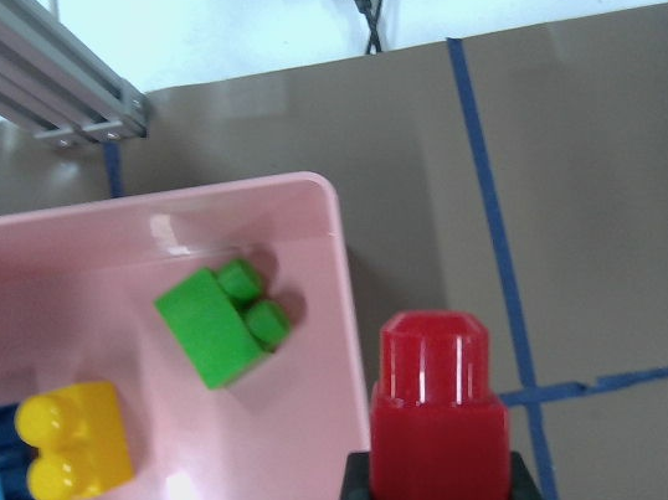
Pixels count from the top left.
Query: what sideways direction should the yellow block located at <72, 422> move in to be centred in the image horizontally?
Result: right
Query: Is the yellow block located at <72, 422> thinner than 0.1 m in width? Write 1 for yes and 0 for no.
Result: 1
